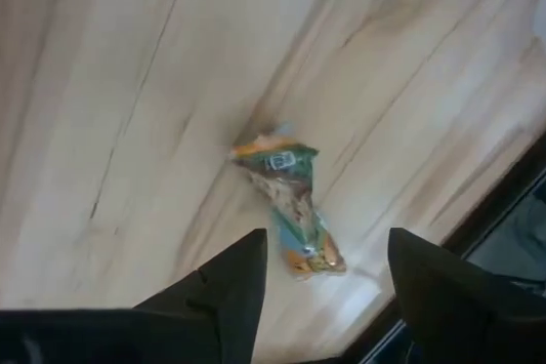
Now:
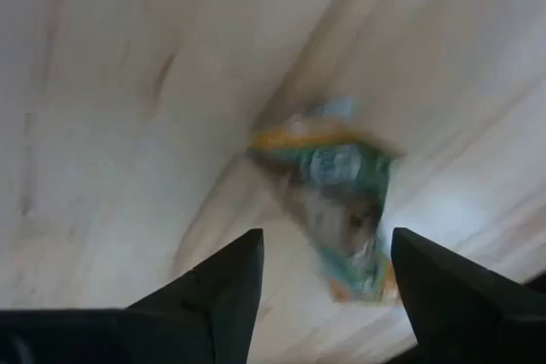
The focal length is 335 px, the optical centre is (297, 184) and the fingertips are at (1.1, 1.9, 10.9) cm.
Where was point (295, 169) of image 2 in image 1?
[261, 168]
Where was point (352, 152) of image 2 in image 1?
[292, 153]
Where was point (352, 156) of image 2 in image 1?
[291, 154]
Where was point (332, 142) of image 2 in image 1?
[280, 149]
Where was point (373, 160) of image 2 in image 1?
[302, 156]
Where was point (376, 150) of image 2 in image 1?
[304, 151]
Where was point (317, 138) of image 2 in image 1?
[272, 148]
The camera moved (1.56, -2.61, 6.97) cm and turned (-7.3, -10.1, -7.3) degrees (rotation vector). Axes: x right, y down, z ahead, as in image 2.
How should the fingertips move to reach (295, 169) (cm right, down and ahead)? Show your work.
Same point in image 1: (261, 168)
Lens distortion: small
Corrected for the turn = (261, 168) rotated by (7.3, 10.1, 7.3) degrees = (325, 124)
Shift in y = 124 − 169 = -45 px
Pixels from centre = 124 − 184 = -60 px
Depth = (focal length × move down − pixels from centre × move ahead) ÷ shift = (335 × (-2.61) − (-60) × 6.97) ÷ (-45) = (-874.35 − (-418.2)) ÷ (-45) = -456.15 ÷ (-45) = 10.1 cm
Right of the camera = (x − centre x) × depth ÷ focal length = (295 − 297) × 10.1 ÷ 335 = -0.1 cm
Down from the camera = (y − centre y) × depth ÷ focal length = (169 − 184) × 10.1 ÷ 335 = -0.5 cm
From the fingertips = (right, down, depth) − fingertips = (-0.1, -0.5, 10.1) − (1.1, 1.9, 10.9) = (-1.2, -2.4, -0.8) cm
Would the fingertips close on that exact spot? no
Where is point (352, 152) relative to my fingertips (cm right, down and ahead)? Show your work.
Same point in image 1: (292, 153)
Lens distortion: small
Corrected for the turn = (292, 153) rotated by (7.3, 10.1, 7.3) degrees = (359, 112)
Shift in y = 112 − 152 = -40 px
Pixels from centre = 112 − 184 = -72 px
Depth = (focal length × move down − pixels from centre × move ahead) ÷ shift = (335 × (-2.61) − (-72) × 6.97) ÷ (-40) = (-874.35 − (-501.84)) ÷ (-40) = -372.51 ÷ (-40) = 9.3 cm
Right of the camera = (x − centre x) × depth ÷ focal length = (352 − 297) × 9.3 ÷ 335 = 1.5 cm
Down from the camera = (y − centre y) × depth ÷ focal length = (152 − 184) × 9.3 ÷ 335 = -0.9 cm
From the fingertips = (right, down, depth) − fingertips = (1.5, -0.9, 9.3) − (1.1, 1.9, 10.9) = (0.4, -2.8, -1.6) cm
Would the fingertips close on that exact spot? no
